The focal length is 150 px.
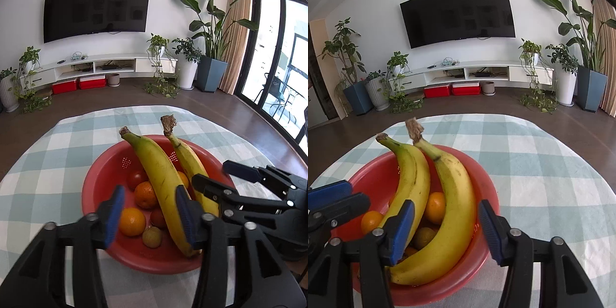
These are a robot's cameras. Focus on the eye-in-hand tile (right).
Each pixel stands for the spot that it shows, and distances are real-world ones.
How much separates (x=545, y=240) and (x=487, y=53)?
80.30 inches

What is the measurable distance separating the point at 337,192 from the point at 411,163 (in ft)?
0.284

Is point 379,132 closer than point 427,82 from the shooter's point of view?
Yes

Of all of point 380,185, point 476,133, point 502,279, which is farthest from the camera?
point 476,133

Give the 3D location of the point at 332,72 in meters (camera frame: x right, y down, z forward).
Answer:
(-2.276, -1.586, 1.735)

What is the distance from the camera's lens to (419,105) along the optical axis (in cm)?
176.4

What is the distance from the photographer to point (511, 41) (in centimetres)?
144.4

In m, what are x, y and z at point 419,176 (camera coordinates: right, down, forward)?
(-0.044, 0.023, 0.153)

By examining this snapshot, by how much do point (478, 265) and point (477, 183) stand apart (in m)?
0.079

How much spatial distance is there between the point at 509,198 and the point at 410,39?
217.7 centimetres

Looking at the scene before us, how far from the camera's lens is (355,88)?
5.540 ft

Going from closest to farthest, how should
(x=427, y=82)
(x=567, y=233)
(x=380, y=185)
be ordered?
(x=567, y=233) → (x=380, y=185) → (x=427, y=82)

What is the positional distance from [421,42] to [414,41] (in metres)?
0.103

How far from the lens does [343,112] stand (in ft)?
7.161

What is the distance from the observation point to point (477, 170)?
6.21 inches

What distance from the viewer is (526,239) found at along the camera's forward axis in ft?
0.210

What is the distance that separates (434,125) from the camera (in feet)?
1.189

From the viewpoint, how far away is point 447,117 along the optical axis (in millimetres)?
385

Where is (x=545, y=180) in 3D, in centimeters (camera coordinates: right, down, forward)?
(12.6, 3.7, 20.4)

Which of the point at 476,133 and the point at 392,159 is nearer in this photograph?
the point at 392,159

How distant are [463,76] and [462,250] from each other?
6.455 ft

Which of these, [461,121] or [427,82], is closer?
[461,121]

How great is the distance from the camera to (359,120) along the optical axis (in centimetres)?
190.2
